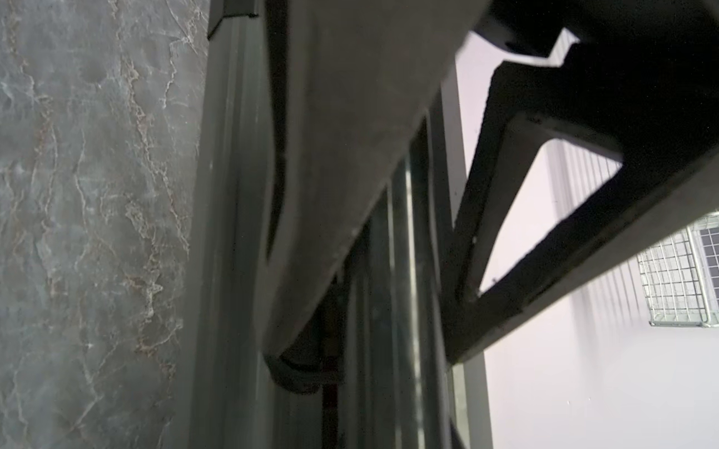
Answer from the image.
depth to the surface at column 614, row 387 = 50 cm.
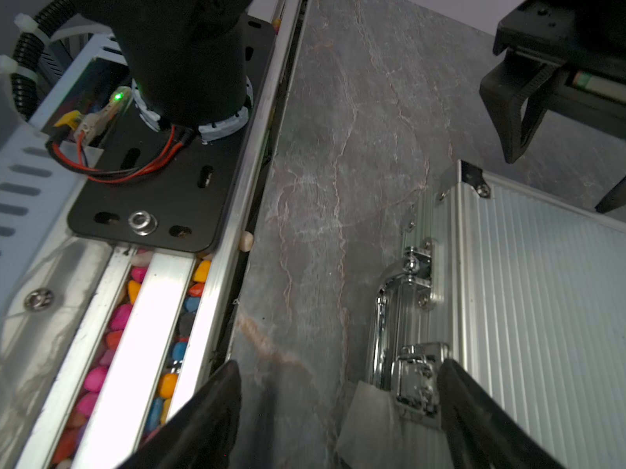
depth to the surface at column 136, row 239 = 14 cm.
